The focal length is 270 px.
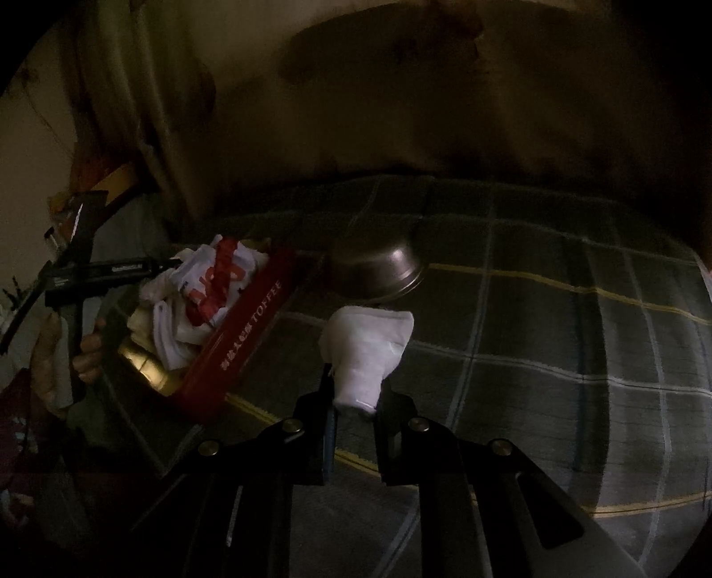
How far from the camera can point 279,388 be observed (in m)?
0.24

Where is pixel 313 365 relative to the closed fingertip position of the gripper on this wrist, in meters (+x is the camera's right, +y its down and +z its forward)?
(-0.045, 0.023, 0.118)

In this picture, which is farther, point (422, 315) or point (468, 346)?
point (422, 315)

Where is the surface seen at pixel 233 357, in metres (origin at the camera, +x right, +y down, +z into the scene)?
(-0.128, 0.057, 0.253)

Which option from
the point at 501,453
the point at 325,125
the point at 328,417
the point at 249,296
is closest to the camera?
the point at 501,453

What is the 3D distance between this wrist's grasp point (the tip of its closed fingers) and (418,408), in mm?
95

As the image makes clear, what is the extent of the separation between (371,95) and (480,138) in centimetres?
20.4

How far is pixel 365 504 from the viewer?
0.499 feet

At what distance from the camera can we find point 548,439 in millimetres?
150

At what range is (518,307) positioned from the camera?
23.8cm

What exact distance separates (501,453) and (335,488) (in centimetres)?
14.7

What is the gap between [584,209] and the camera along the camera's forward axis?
313mm

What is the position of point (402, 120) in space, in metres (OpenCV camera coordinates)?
(0.074, -0.318, 0.409)

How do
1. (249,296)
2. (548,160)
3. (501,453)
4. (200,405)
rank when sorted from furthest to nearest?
(548,160), (249,296), (200,405), (501,453)

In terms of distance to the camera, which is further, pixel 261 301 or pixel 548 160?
pixel 548 160

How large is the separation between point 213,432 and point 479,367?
247mm

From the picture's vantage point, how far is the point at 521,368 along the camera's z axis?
196 millimetres

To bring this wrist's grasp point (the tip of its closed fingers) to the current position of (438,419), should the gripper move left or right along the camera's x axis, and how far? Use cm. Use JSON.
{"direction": "right", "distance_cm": 5.8}

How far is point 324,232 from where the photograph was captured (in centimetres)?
41.3

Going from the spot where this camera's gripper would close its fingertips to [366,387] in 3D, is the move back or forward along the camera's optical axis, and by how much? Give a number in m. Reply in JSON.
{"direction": "back", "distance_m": 0.028}

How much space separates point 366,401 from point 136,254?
3.669ft

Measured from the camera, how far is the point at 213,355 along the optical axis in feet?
0.76

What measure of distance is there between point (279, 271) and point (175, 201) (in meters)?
0.68

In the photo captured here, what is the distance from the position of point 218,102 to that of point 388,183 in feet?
1.46

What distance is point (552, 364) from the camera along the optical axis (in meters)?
0.19

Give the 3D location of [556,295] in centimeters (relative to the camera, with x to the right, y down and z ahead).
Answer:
(20.2, -0.5, 23.3)

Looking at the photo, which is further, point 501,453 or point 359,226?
point 359,226
